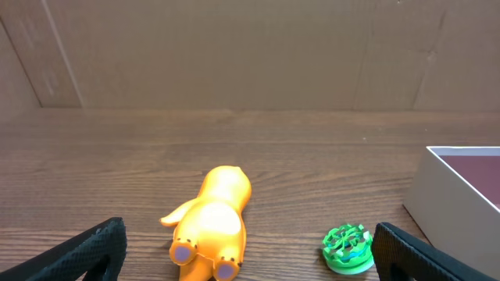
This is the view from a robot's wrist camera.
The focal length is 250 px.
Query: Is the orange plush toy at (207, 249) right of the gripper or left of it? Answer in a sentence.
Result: That's left.
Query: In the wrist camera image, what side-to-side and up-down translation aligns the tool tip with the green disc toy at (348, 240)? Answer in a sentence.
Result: Shift it 95mm right and 124mm down.
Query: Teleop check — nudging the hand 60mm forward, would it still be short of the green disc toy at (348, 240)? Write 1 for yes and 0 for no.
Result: 1
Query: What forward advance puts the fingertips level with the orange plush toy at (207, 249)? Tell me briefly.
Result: About 78mm along the axis.
